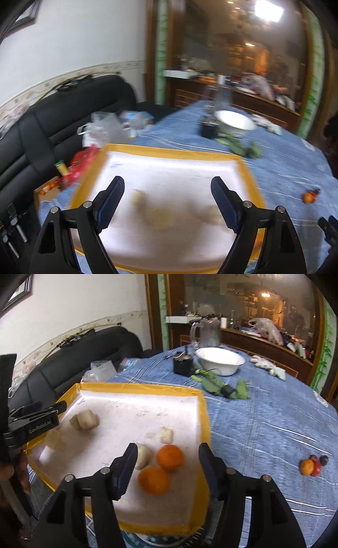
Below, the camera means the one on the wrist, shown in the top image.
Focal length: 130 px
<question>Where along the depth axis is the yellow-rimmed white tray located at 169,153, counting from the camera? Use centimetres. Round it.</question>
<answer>28 centimetres</answer>
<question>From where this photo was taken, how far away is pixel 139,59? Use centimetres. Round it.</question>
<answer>130 centimetres</answer>
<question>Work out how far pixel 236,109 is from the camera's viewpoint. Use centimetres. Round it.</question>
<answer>64 centimetres</answer>
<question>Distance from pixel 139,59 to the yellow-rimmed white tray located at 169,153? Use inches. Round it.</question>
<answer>58 inches</answer>
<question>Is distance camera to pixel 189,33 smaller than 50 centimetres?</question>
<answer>no</answer>
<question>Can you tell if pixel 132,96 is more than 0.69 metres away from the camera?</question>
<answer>yes</answer>
